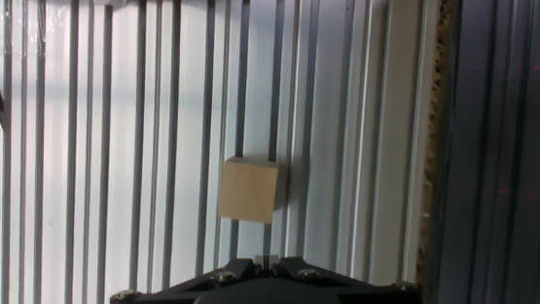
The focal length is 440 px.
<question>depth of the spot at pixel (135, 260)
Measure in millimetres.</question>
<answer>Its depth is about 539mm.</answer>
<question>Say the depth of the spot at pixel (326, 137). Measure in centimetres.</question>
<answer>Approximately 51.3cm.</answer>
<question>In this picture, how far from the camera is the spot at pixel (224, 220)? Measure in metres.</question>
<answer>I'd say 0.529m.</answer>
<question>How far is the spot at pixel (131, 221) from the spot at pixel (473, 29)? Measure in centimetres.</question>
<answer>About 45.6cm.</answer>
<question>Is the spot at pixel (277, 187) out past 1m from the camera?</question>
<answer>no</answer>
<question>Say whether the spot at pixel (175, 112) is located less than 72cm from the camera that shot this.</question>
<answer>yes</answer>
